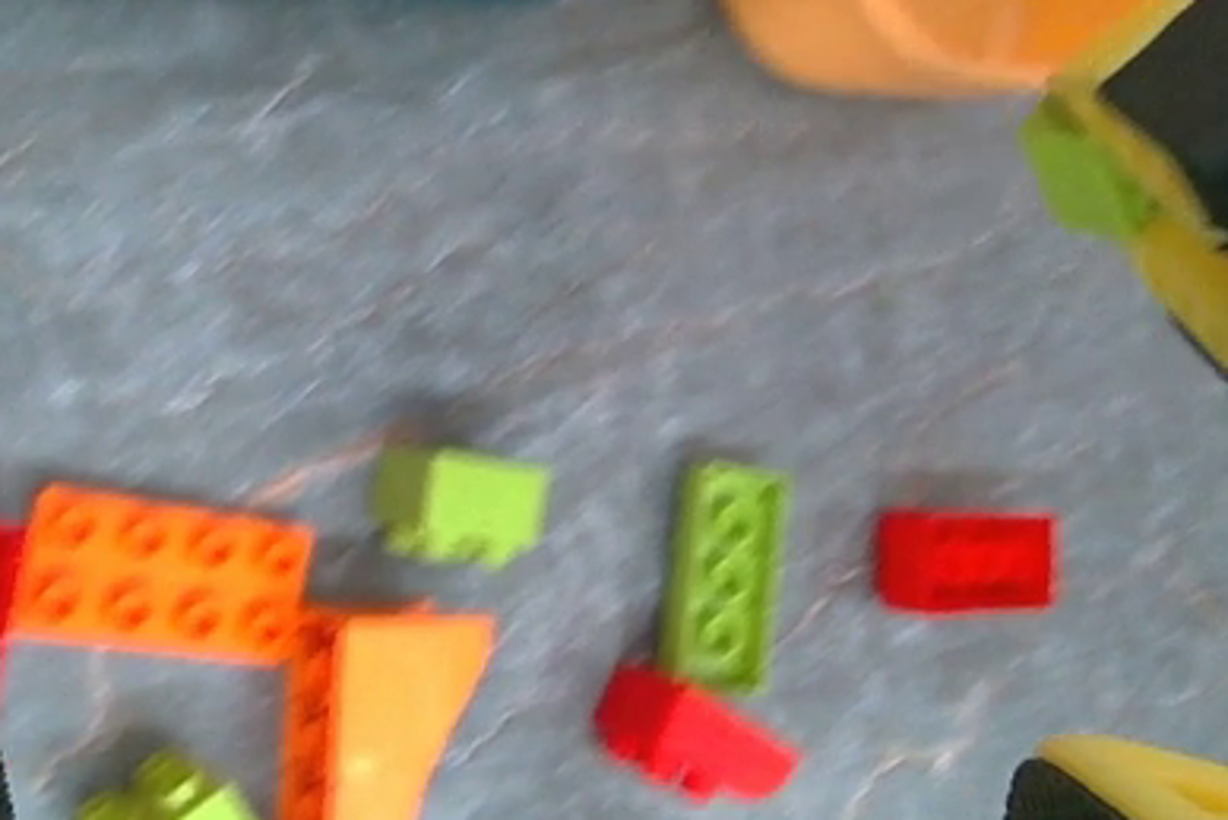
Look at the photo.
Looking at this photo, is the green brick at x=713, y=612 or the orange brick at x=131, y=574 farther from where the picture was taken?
green brick
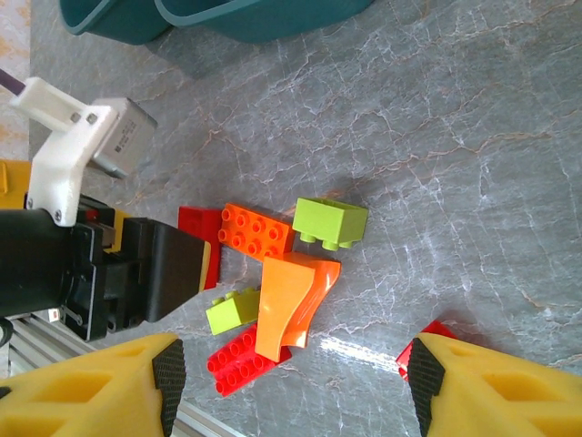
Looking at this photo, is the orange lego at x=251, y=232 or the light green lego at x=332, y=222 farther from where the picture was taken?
orange lego
